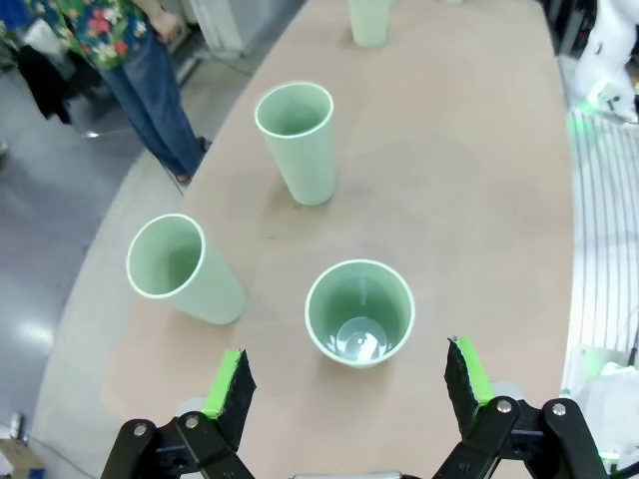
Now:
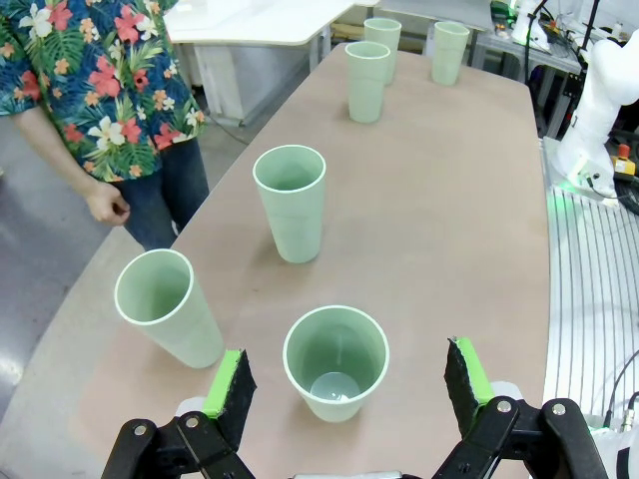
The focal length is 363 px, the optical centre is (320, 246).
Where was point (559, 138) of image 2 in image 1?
[576, 56]
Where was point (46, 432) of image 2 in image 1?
[83, 394]
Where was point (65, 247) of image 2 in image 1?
[79, 207]
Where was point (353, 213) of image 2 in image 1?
[367, 145]
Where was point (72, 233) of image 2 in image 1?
[84, 191]
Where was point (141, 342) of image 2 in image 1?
[162, 304]
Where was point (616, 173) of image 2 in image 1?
[636, 96]
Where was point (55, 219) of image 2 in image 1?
[65, 180]
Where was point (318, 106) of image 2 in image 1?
[319, 34]
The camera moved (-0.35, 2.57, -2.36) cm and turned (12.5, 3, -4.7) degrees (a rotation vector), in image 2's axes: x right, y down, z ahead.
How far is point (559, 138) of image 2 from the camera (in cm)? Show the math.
Same point in image 1: (576, 56)
Lens distortion: too large to triangulate
Depth by eye ~ 193.2 cm
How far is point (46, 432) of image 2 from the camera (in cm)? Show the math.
Same point in image 1: (83, 394)
Lens distortion: too large to triangulate
Depth by eye ~ 112.8 cm
